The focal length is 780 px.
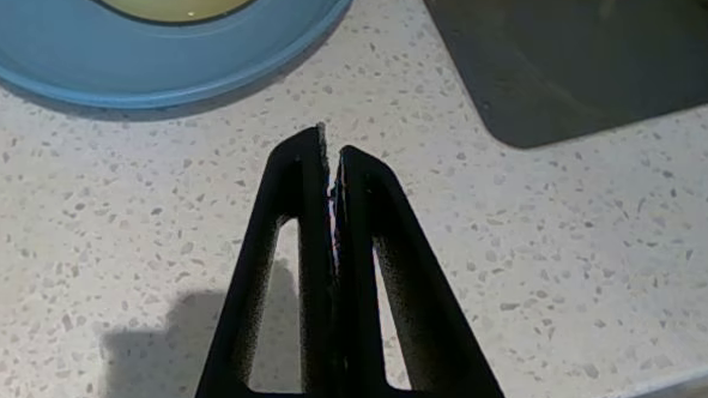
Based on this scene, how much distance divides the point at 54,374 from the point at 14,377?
14 millimetres

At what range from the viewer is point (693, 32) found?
0.650 metres

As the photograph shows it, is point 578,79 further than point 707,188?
Yes

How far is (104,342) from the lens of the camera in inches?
10.46

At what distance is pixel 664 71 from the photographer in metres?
0.629

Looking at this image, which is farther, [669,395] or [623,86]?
[623,86]

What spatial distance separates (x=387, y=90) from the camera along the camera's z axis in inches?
13.00

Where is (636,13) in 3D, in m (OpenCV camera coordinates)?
(0.224, -0.149, 0.654)

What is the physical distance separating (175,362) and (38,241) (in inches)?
2.81

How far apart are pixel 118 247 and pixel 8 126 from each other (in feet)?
0.242

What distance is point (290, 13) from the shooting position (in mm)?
329

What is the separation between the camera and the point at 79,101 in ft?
0.951

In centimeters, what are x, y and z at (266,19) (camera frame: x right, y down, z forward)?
(-3.8, -7.7, 32.9)

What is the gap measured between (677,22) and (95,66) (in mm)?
507

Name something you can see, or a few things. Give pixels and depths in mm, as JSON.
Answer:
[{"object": "grey-blue plate", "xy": [6, 10], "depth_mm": 313}]

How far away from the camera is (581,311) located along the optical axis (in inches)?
11.49

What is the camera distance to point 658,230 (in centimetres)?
31.0
